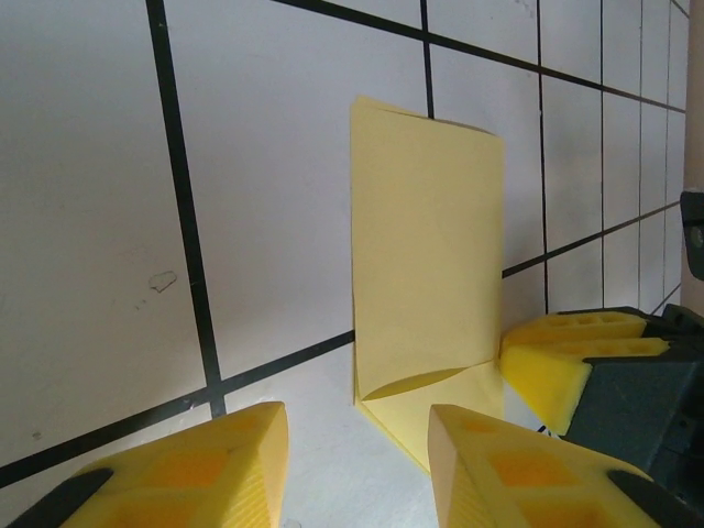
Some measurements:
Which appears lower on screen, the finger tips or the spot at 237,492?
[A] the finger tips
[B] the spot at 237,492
[B]

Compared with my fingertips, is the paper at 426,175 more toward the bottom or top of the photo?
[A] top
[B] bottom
[A]

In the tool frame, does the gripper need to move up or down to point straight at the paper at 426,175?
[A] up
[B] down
[A]

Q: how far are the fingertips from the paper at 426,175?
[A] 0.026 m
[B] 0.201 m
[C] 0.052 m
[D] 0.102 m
[D]

